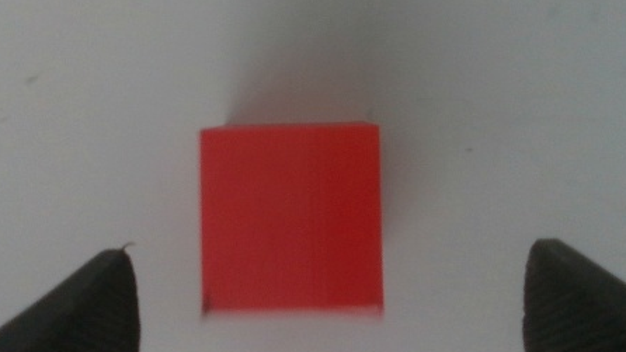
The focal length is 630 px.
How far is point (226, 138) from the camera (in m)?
0.180
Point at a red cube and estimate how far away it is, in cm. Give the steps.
Location: (292, 216)
Opposite edges: (290, 123), (292, 310)
Apparent size = sqrt((292 - 290)**2 + (310 - 123)**2) = 187 px
Physical size ~ 5.2 cm
Depth = focal length * physical size / apparent size = 630 * 5.2 / 187 = 17.5 cm
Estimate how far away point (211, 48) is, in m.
0.232
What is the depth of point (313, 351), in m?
0.234
